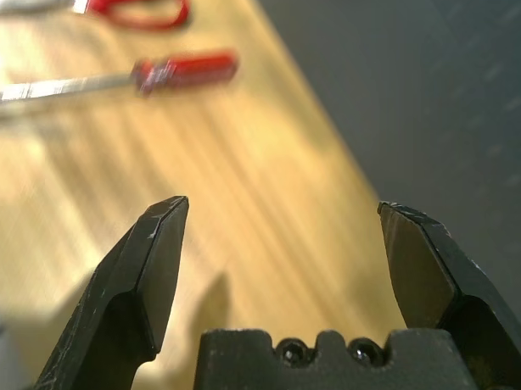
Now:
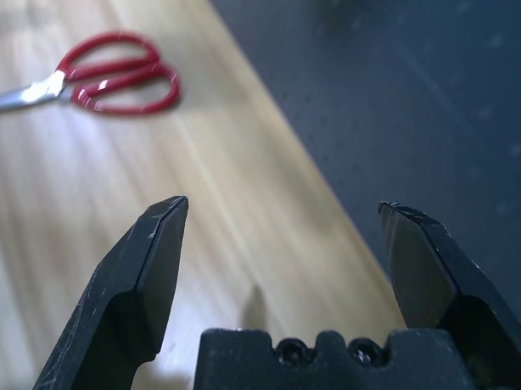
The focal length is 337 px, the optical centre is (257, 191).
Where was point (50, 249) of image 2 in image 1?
[96, 148]
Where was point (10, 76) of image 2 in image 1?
out of view
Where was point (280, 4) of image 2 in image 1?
out of view
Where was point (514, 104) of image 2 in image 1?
[496, 28]
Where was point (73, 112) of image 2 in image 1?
[90, 20]
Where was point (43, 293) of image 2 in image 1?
[99, 185]
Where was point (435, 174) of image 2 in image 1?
[424, 90]
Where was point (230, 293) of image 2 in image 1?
[255, 190]
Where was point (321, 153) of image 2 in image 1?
[319, 77]
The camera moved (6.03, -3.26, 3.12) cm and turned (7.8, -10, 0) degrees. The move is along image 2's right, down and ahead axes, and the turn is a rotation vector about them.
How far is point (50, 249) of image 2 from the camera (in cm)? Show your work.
Same point in image 1: (96, 148)
Lens distortion: small
Corrected for the turn = (96, 148) rotated by (-7.8, 10, 0) degrees = (164, 195)
Shift in x = 164 - 50 = 114 px
Pixels from centre = 164 - 257 = -93 px
Depth = (focal length · move right - pixels from centre · move ahead) / shift = (337 · 6.03 - (-93) · 3.12) / 114 = (2032.11 - (-290.16)) / 114 = 2322.27 / 114 = 20.4 cm
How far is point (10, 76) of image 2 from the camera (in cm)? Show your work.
Same point in image 1: out of view, so can't triangulate
Depth by eye ≈ 25.0 cm
